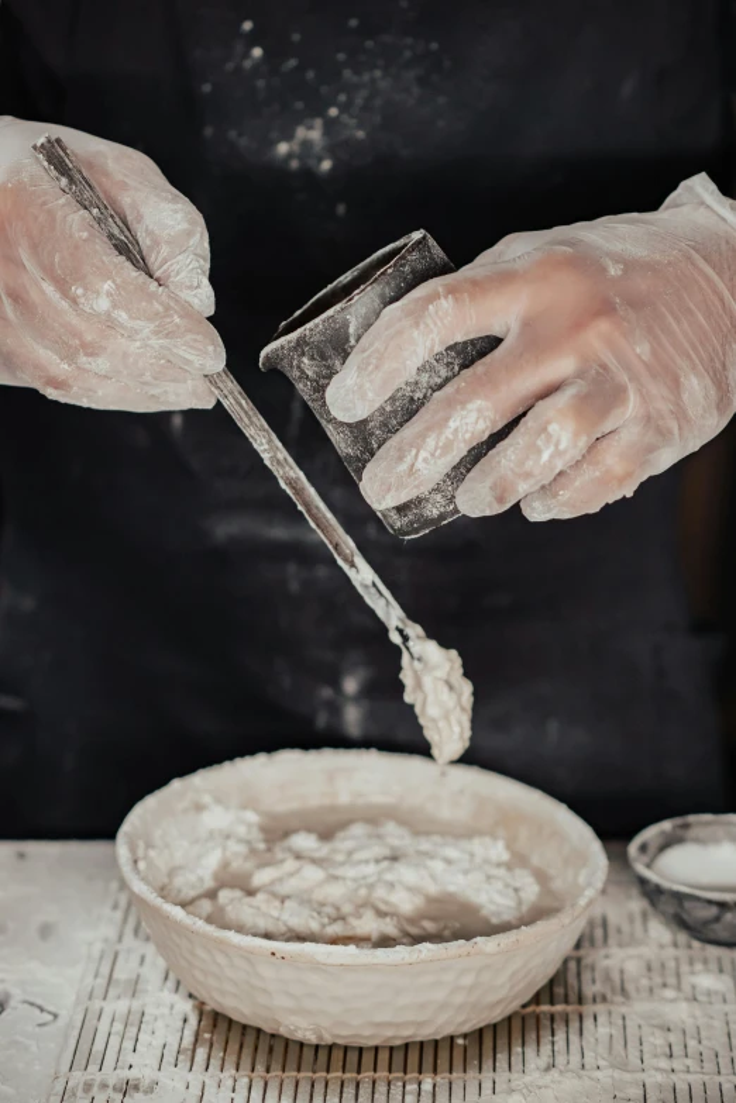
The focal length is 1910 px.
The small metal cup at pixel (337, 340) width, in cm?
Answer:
The true width of the small metal cup at pixel (337, 340) is 7.7 centimeters.
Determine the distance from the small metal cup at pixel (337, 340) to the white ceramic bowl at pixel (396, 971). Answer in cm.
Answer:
The actual distance between the small metal cup at pixel (337, 340) and the white ceramic bowl at pixel (396, 971) is close to 23.4 centimeters.
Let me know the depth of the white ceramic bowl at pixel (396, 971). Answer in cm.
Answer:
Relative to the camera, the white ceramic bowl at pixel (396, 971) sits at a depth of 69.9 centimeters.
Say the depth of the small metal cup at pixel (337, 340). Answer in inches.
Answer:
The small metal cup at pixel (337, 340) has a depth from the camera of 28.1 inches.
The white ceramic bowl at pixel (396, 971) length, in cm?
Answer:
Based on the photo, the length of the white ceramic bowl at pixel (396, 971) is estimated at 17.8 centimeters.
